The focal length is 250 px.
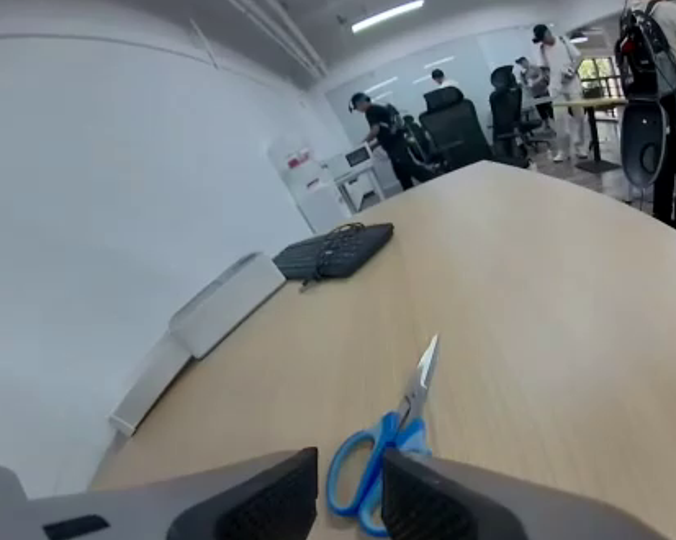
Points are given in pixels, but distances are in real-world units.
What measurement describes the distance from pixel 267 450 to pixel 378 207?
679 millimetres

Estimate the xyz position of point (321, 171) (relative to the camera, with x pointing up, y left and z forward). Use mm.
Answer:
(765, 128, 1917)

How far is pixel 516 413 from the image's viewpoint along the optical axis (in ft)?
0.358

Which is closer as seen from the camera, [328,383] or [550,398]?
[550,398]

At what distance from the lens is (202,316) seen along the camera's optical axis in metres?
0.440

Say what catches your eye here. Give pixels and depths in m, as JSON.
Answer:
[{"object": "box", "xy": [221, 305], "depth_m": 0.461}, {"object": "blue handle", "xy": [369, 472], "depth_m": 0.112}]

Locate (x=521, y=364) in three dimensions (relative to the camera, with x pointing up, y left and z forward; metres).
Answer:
(-0.059, -0.125, 0.134)

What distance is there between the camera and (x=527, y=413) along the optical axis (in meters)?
0.105

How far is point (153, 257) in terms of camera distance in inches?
28.14

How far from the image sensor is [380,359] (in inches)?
8.21

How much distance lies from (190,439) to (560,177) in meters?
3.298

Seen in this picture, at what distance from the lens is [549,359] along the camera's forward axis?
0.412ft

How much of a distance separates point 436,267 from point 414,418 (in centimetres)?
19.9

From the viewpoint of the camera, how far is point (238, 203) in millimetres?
1263

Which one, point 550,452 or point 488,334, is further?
point 488,334

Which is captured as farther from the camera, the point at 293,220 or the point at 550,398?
the point at 293,220

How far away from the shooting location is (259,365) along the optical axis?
306 mm

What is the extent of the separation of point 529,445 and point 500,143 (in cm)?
242.7
